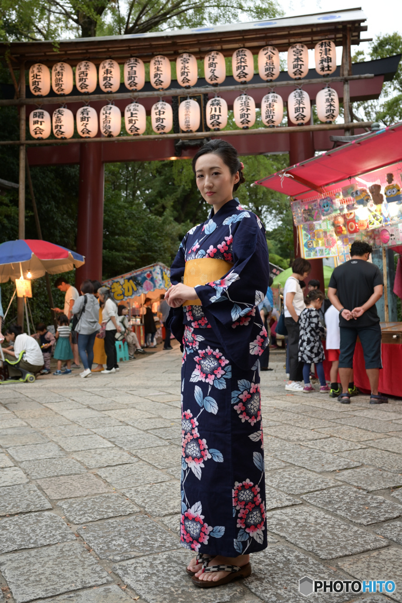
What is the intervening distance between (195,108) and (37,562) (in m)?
10.4

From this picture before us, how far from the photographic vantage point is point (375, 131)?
5863mm

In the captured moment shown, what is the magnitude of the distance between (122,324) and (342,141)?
6339 millimetres

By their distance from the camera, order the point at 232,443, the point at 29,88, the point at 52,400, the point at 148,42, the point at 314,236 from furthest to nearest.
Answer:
1. the point at 29,88
2. the point at 148,42
3. the point at 314,236
4. the point at 52,400
5. the point at 232,443

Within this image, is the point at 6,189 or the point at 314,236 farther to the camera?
the point at 6,189

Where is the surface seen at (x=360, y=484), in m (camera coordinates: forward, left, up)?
(3.01, -0.95, -1.09)

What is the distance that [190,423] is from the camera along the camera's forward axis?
2.09 meters

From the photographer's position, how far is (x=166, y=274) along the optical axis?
53.9 ft

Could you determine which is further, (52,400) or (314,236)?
(314,236)

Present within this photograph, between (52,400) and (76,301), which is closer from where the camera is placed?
(52,400)

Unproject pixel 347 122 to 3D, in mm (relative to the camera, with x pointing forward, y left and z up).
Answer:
(9828, -2855, 3480)

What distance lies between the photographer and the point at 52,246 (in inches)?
385

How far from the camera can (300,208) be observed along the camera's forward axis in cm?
816

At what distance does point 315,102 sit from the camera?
41.1 feet

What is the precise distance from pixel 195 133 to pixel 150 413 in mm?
7156

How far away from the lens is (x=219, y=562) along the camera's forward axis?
79.2 inches

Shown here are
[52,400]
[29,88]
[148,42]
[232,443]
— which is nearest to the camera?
[232,443]

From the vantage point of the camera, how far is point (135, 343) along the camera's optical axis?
1357 centimetres

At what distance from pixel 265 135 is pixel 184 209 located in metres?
14.1

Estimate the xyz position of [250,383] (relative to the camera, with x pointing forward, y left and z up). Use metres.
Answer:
(2.07, -0.20, -0.34)

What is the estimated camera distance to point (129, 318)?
49.1ft

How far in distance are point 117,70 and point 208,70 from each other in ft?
6.77

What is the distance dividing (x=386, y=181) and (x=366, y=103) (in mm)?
13967
